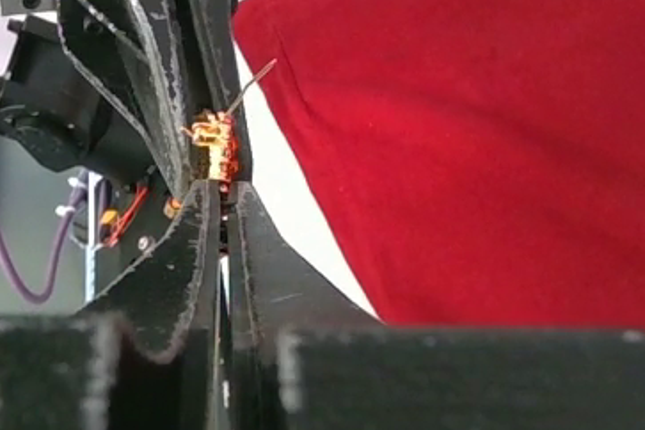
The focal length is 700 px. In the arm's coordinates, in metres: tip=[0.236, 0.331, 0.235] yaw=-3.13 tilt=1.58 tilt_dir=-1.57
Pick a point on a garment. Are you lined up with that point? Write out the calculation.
Garment: at (530, 86)
Spot straight below the gripper: (583, 414)
Offset right in the image: about 0.026 m (measured in the arm's xy plane; from this camera angle, the point appears left of the landing spot)
Offset up in the image: about 0.156 m
Image right, in the arm's axes = (cos(yaw), sin(yaw)) = (cos(-3.13), sin(-3.13)) = (-1.000, -0.012)
Image up, in the arm's axes = (-sin(yaw), cos(yaw)) = (0.012, -1.000)
Move = offset right * image right + offset up * image up = 0.026 * (-1.000, -0.012) + 0.156 * (0.012, -1.000) = (-0.024, -0.156) m
New position = tip + move = (0.236, 0.331) + (-0.024, -0.156) = (0.212, 0.175) m
Length of the move = sqrt((-0.024)^2 + (-0.156)^2) = 0.158 m
Lined up (within 0.02 m)? 0.158 >= 0.02, so no
